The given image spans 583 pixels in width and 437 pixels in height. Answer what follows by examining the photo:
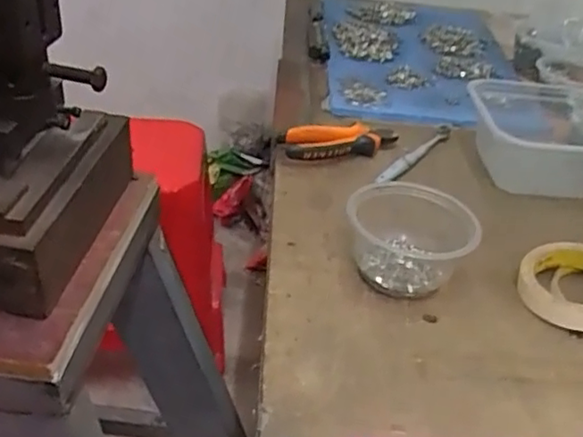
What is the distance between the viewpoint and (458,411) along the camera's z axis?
450 millimetres

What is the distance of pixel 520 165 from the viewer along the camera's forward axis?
73.6cm

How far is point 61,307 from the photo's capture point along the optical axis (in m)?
0.565

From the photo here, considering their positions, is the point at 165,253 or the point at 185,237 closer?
the point at 165,253

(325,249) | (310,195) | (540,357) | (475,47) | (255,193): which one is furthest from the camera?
(255,193)

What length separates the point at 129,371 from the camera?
1275 mm

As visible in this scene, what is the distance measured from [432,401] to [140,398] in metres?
0.937

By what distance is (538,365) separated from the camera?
0.494 m

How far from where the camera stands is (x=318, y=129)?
0.737 meters

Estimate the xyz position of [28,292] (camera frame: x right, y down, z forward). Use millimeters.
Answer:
(-216, 61, 534)

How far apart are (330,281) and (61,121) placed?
0.278 m

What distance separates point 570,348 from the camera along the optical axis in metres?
0.514

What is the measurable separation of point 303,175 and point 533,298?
0.282 meters

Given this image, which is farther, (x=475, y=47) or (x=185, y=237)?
(x=185, y=237)

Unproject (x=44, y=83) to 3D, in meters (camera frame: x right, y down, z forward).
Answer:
(-0.208, -0.114, 0.547)

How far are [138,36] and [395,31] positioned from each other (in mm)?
560

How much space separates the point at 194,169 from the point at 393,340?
745 mm

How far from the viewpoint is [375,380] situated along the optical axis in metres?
0.473

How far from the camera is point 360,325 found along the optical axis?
0.522 metres

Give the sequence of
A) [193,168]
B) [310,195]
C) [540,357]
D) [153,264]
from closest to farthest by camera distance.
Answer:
[540,357] → [310,195] → [153,264] → [193,168]

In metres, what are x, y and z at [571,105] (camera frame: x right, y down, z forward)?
(0.360, -0.145, 0.792)

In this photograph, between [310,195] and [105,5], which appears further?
[105,5]

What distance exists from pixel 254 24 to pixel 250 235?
0.783 m
